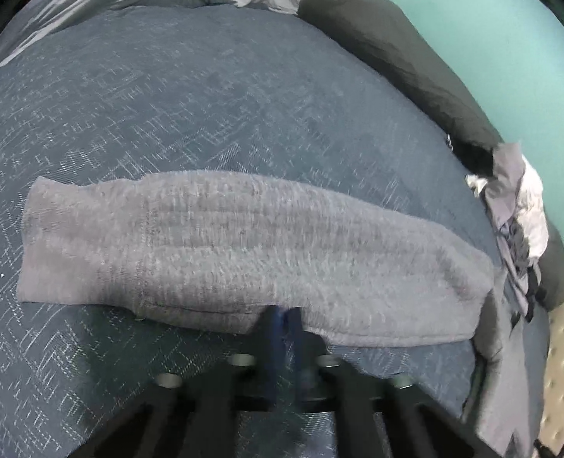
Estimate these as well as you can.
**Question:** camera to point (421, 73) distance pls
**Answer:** 19.4 inches

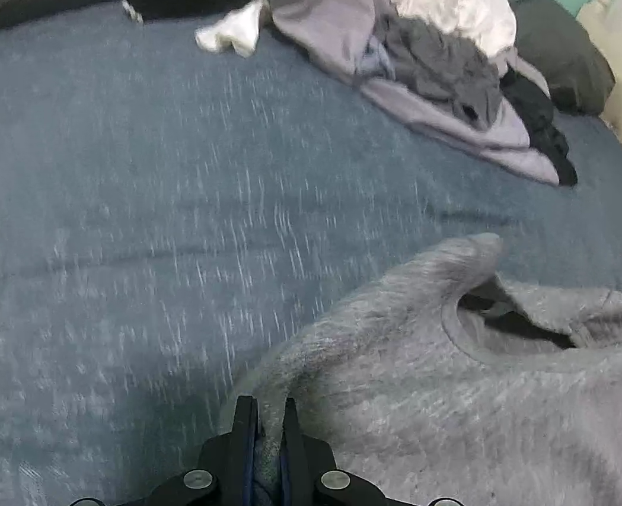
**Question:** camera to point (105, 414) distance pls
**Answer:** 5.4 inches

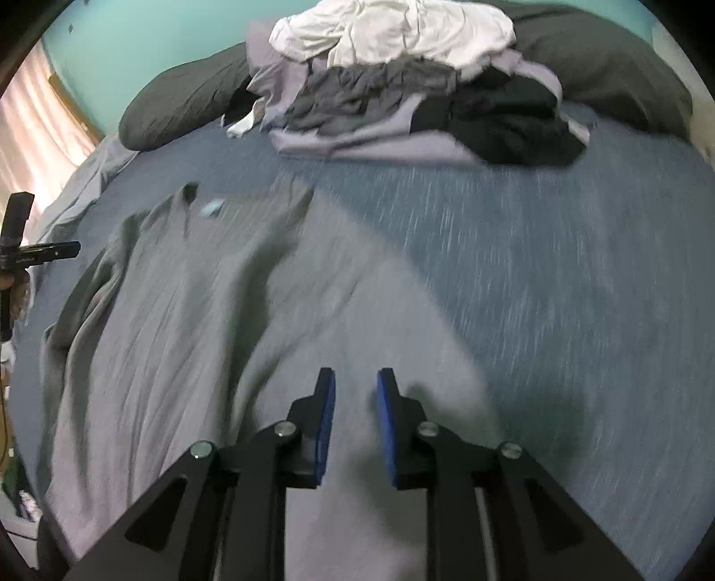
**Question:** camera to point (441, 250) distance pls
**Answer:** 8.0 inches

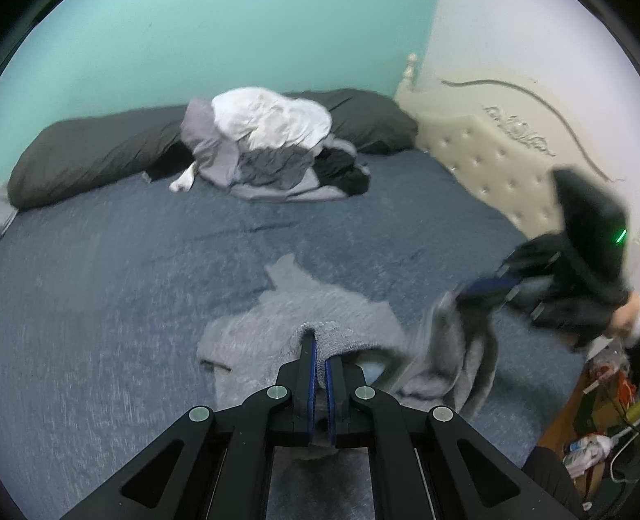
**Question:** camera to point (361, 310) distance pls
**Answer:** 13.3 inches

